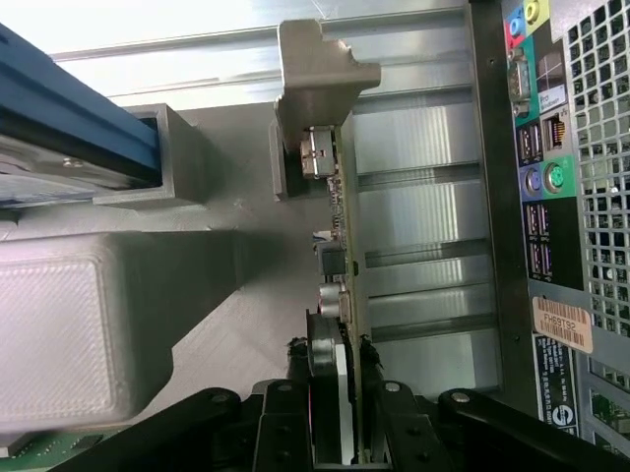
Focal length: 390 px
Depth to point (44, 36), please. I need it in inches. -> 7.8
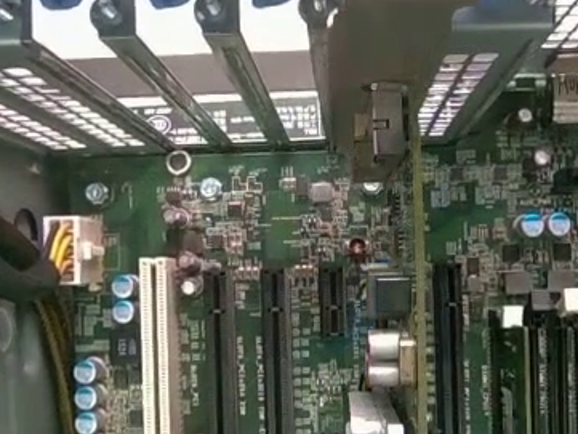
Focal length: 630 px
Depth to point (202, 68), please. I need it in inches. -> 5.9
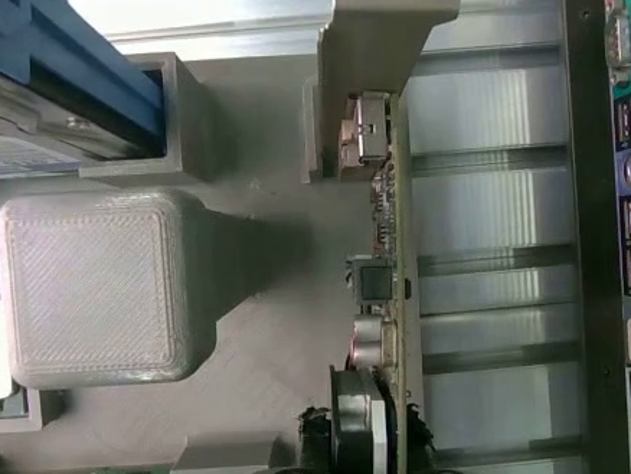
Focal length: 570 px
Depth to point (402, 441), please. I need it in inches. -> 4.7
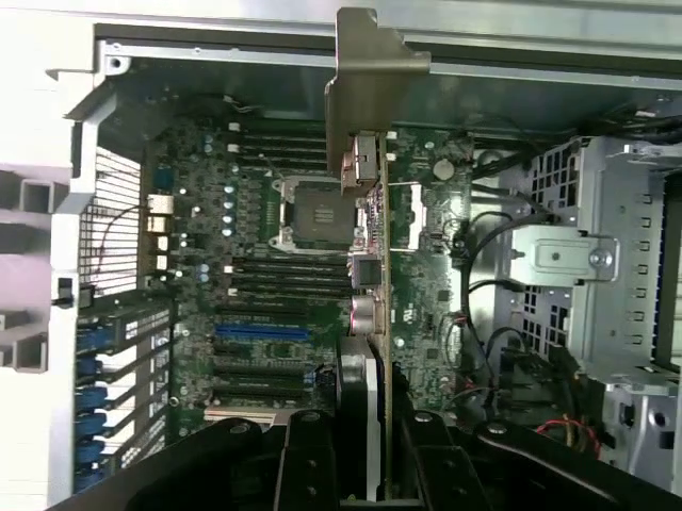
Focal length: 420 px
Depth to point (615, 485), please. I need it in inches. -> 3.1
